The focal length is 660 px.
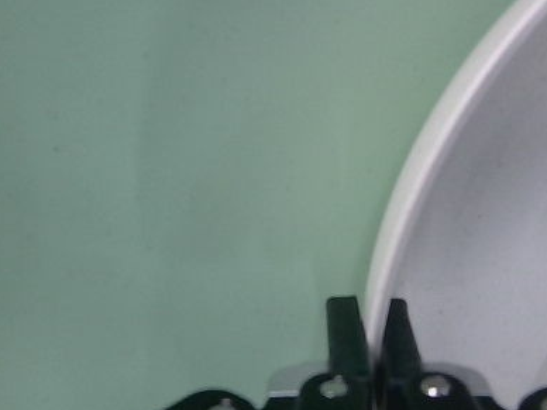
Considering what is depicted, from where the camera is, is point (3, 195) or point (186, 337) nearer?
point (3, 195)

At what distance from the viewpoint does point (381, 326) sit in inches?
5.66

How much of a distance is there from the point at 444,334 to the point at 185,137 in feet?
0.290

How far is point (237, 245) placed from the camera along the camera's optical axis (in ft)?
0.508

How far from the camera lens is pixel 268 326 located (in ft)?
0.543

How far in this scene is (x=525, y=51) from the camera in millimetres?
150

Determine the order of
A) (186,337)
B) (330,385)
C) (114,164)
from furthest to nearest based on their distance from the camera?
(186,337) > (114,164) > (330,385)

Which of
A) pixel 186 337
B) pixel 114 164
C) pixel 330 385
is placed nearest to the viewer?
pixel 330 385

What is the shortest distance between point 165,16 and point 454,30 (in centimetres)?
7.2

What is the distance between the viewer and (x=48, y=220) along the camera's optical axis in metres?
0.136

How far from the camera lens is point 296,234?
160mm

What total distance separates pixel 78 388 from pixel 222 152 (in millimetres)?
61

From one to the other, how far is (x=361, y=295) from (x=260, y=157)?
50mm

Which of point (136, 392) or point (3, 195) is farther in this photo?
point (136, 392)

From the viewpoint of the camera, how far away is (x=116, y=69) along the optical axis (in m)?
0.131

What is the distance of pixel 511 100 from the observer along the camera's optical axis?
6.08 inches

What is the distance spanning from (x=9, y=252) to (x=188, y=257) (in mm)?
37

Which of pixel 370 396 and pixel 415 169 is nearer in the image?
pixel 370 396

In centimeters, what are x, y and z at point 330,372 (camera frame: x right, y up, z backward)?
(1.0, -3.0, -12.0)

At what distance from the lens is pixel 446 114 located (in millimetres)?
143

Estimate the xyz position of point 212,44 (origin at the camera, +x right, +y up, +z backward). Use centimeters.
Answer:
(-1.3, 3.3, -13.7)

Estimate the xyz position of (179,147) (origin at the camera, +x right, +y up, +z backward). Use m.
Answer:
(-0.020, 0.012, -0.142)

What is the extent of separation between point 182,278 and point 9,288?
0.036m
